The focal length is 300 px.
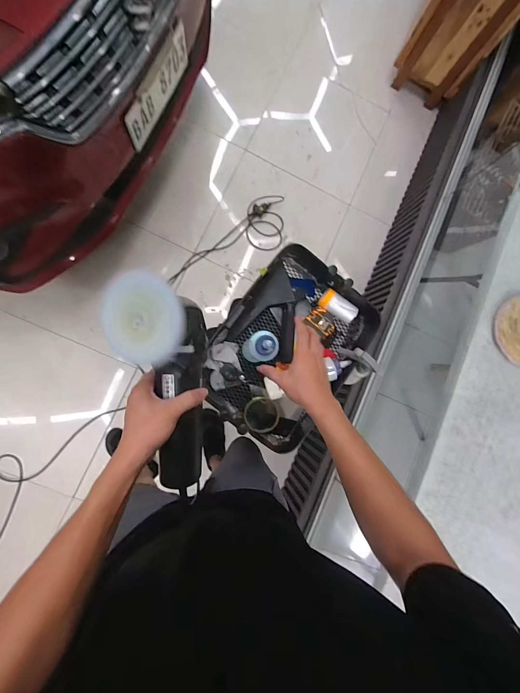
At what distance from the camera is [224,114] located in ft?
4.87

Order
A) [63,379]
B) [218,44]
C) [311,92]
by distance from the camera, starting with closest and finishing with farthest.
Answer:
[63,379] → [311,92] → [218,44]

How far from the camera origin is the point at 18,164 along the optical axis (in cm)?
91.7

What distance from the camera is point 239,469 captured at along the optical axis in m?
0.73

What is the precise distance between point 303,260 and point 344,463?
0.52 m

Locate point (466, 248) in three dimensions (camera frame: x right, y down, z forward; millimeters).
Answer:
(1146, -542, 1679)

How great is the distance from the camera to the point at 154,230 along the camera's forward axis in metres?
1.45

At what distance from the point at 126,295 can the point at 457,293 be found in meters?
1.75

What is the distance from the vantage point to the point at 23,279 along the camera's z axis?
39.11 inches

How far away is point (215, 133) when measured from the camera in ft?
5.00

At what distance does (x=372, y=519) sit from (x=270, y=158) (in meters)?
1.71

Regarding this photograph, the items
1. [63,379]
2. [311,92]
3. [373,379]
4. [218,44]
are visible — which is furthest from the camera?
[218,44]

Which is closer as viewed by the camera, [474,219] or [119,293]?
[119,293]

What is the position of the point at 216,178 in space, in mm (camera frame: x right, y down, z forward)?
(-222, -864, 1556)

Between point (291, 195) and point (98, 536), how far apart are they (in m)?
1.61

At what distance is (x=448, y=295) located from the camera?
5.426 ft

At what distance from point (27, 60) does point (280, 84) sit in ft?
5.31

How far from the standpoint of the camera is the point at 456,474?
792 millimetres

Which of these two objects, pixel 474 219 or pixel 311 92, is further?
pixel 311 92

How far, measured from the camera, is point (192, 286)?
1454 millimetres

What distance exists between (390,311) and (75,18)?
1246 millimetres

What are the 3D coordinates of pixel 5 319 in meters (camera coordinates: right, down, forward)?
(-1.134, -0.121, 1.346)

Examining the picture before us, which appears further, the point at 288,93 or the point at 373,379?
the point at 288,93
